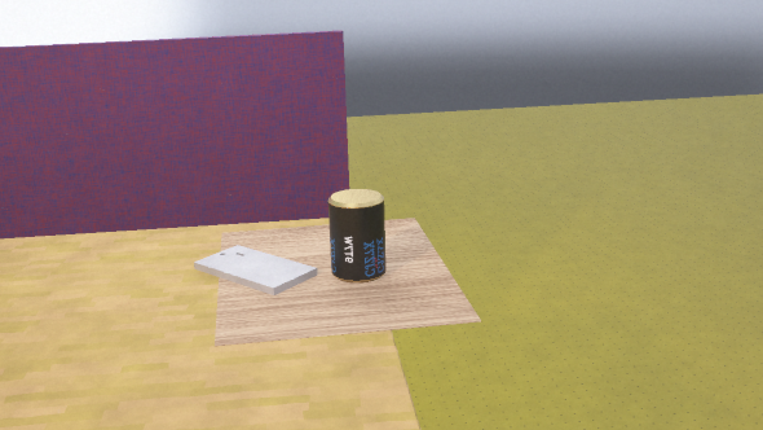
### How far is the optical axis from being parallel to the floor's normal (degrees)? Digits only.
72

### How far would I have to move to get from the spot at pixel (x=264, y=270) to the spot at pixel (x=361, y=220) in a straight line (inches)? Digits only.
6

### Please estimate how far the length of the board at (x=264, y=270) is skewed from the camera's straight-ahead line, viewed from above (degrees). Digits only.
52

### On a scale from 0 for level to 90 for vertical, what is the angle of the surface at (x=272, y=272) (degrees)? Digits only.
0

